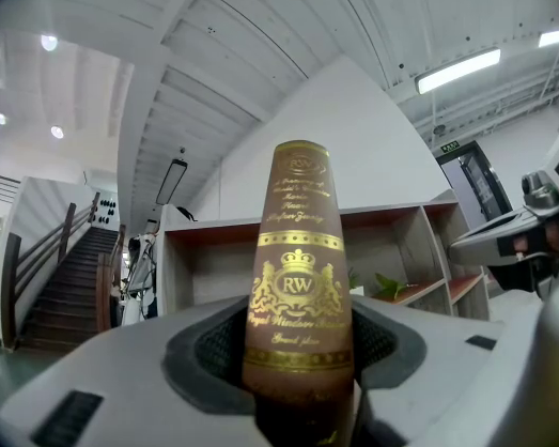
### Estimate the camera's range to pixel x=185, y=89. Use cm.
I'd estimate 118.7 centimetres.

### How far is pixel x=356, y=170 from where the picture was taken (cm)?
Roughly 82.8 centimetres from the viewpoint.

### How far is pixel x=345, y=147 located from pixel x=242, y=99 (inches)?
~42.2 inches

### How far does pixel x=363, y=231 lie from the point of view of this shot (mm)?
447 millimetres from the camera.

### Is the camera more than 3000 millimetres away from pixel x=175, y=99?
No

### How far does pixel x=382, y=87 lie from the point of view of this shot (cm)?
Close to 126.1 centimetres.

